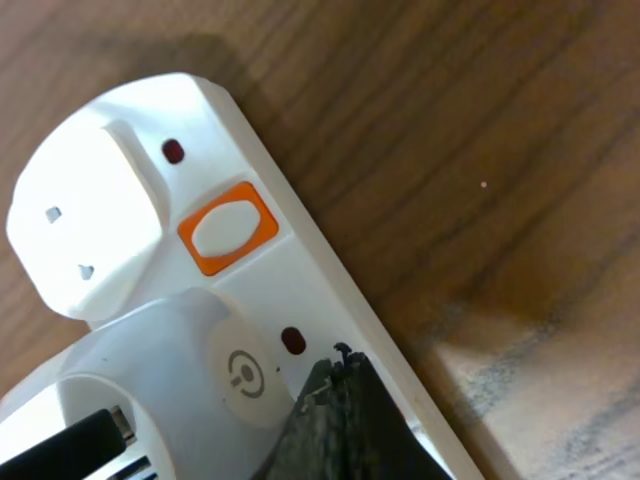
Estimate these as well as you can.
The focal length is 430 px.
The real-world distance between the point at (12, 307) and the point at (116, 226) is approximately 9.5 centimeters.
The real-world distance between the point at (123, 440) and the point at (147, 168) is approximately 6.2 centimeters.
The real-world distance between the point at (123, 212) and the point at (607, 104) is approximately 11.7 centimeters.
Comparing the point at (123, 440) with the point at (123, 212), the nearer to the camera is the point at (123, 440).
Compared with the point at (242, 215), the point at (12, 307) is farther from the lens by 6.2 centimeters.
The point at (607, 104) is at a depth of 9.7 centimeters.
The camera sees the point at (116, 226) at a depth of 10.9 centimeters.
